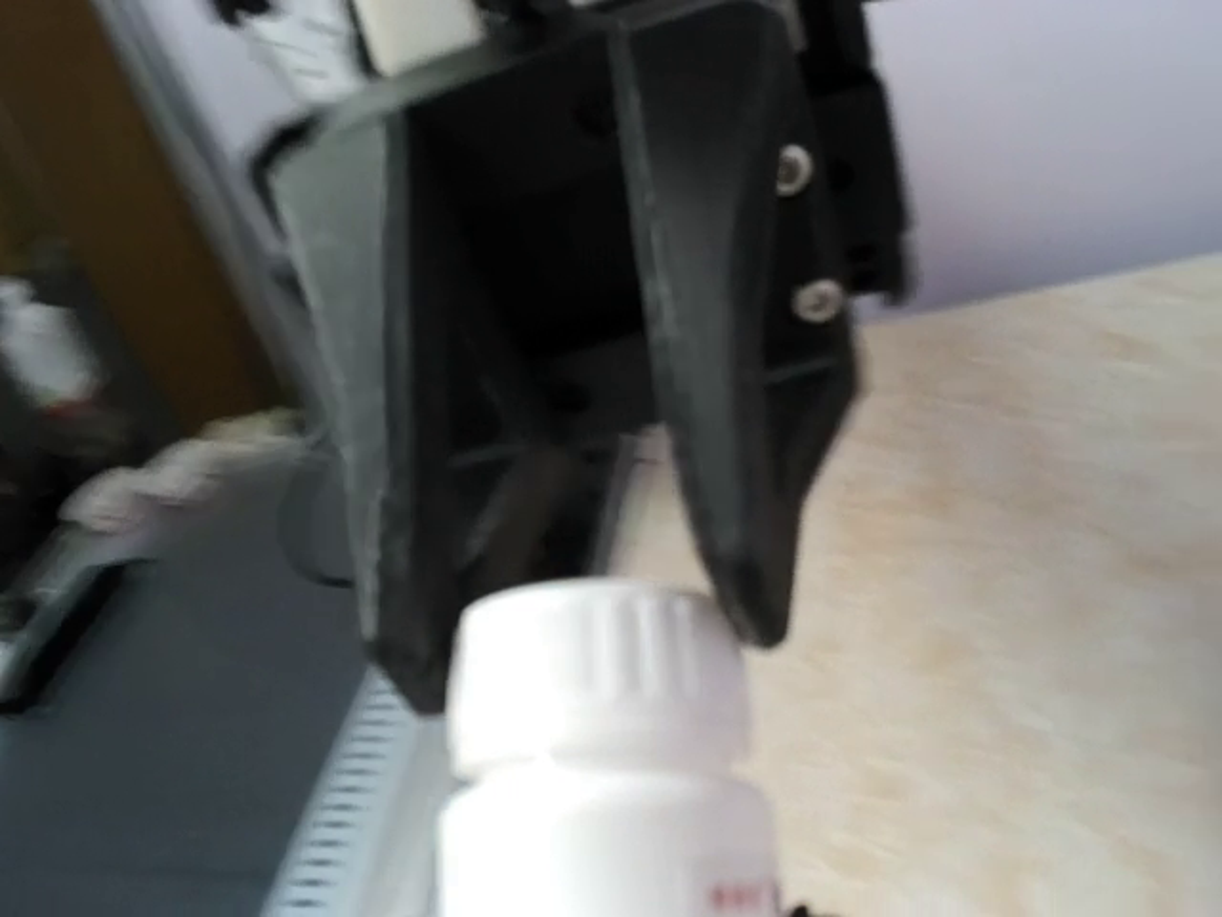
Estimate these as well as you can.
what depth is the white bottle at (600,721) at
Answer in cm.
8.2 cm

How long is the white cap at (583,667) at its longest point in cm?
2.9 cm

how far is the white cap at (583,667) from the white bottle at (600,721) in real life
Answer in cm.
0.5 cm

